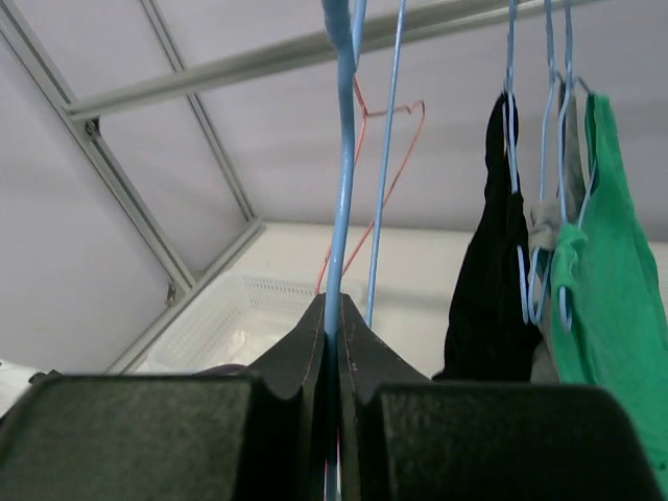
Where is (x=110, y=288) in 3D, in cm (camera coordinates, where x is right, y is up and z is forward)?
(-51.8, -7.5, 93.0)

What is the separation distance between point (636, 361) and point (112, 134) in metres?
1.019

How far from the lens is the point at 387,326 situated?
2.504ft

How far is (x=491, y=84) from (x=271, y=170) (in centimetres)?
60.5

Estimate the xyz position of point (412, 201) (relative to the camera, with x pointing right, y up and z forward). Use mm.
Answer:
(182, 126, 956)

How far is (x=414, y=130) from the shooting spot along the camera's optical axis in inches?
33.12

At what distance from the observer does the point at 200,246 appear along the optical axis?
112.7cm

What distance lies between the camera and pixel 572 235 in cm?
30.0

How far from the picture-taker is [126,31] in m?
0.881

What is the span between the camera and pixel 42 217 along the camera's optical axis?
31.45 inches

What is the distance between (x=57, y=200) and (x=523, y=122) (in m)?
0.919

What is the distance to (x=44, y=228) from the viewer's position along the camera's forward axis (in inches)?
31.66

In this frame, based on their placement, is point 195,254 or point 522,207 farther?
point 195,254

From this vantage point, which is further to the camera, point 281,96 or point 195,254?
point 195,254

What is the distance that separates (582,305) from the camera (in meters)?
0.291

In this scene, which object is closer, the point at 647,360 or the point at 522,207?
the point at 522,207

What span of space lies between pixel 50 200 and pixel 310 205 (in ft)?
1.949

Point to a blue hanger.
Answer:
(344, 188)
